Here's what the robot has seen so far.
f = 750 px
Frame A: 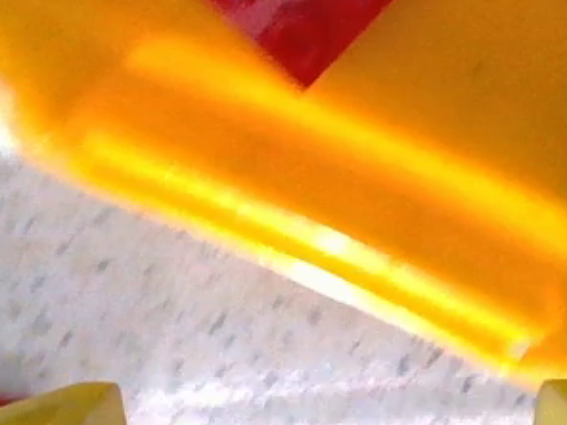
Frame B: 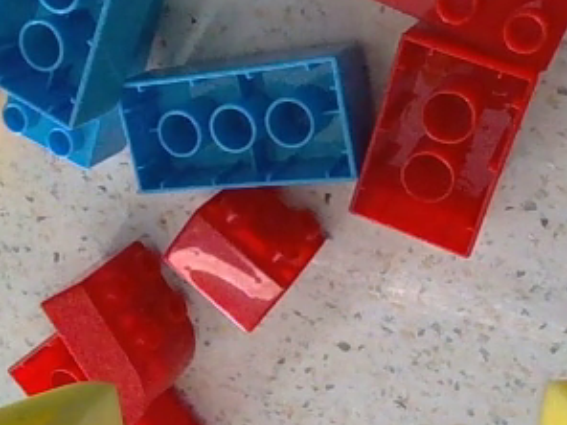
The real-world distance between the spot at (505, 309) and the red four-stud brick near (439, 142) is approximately 6.0 centimeters.
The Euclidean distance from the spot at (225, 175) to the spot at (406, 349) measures 7.7 centimeters.
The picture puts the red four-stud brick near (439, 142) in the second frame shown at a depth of 17.5 centimeters.
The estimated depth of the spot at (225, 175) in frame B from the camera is 19.9 centimeters.
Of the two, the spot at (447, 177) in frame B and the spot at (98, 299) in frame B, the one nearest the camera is the spot at (447, 177) in frame B.
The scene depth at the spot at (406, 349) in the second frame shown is 22.5 centimeters.
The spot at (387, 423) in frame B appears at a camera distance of 23.8 centimeters.
